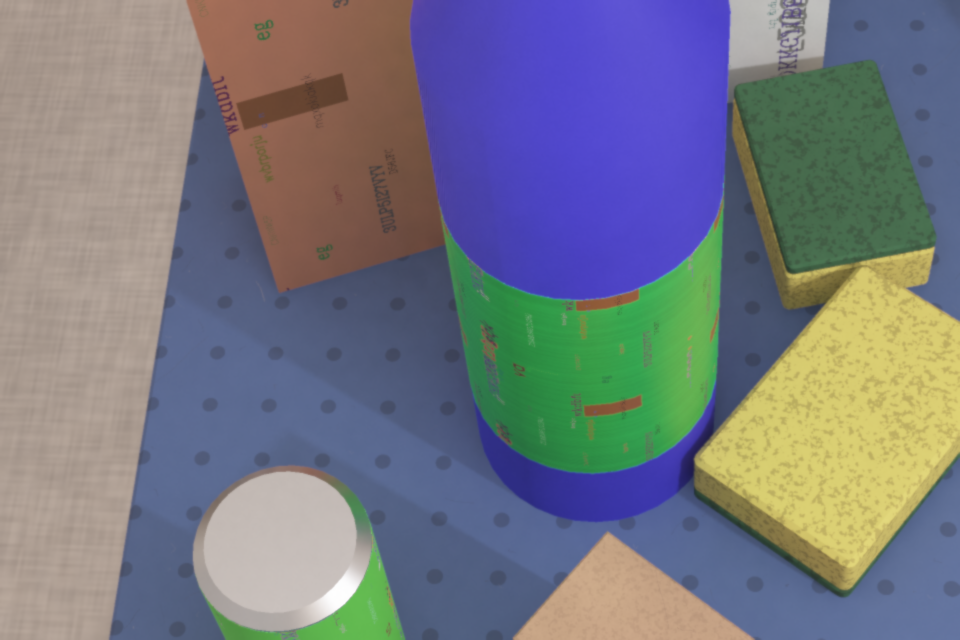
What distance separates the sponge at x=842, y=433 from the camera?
Roughly 709 millimeters from the viewpoint.
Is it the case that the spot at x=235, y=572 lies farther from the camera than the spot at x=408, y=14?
nope
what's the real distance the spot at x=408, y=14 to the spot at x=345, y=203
About 102 millimeters, straight-line.
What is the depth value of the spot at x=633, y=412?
663 millimeters from the camera.
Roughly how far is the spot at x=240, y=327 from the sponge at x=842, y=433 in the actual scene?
They're about 236 millimeters apart.
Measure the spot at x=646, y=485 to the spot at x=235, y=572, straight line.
Just about 183 millimeters.
